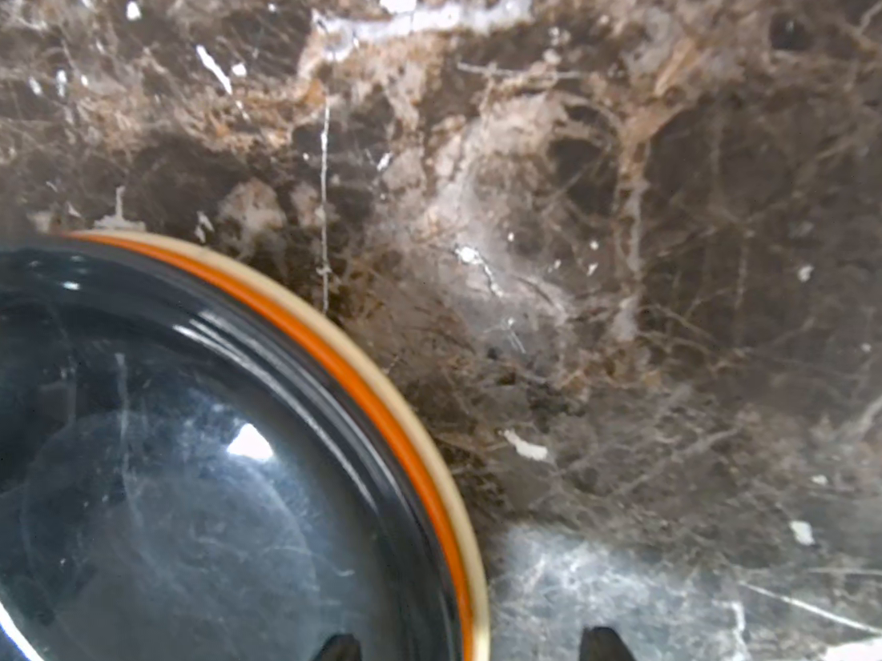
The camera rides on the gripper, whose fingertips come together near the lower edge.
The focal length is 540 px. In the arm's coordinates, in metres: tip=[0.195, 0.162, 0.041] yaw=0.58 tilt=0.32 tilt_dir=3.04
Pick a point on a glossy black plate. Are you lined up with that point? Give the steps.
Glossy black plate: pixel (118, 505)
Where the gripper would land: (485, 606)
Gap right in the picture ≈ -0.091 m
Gap up in the picture ≈ 0.007 m
Picture right, in the arm's axes = (cos(yaw), sin(yaw)) = (cos(0.58), sin(0.58)) = (0.836, 0.548)
Picture up, in the arm's axes = (-sin(yaw), cos(yaw)) = (-0.548, 0.836)
Move = gap right * picture right + gap up * picture up = -0.091 * (0.836, 0.548) + 0.007 * (-0.548, 0.836) = (-0.080, -0.044) m
Goal = tip + move = (0.195, 0.162) + (-0.080, -0.044) = (0.115, 0.118) m
Length of the move = sqrt((-0.080)^2 + (-0.044)^2) = 0.091 m
Lined up (within 0.02 m)? 0.091 >= 0.02, so no
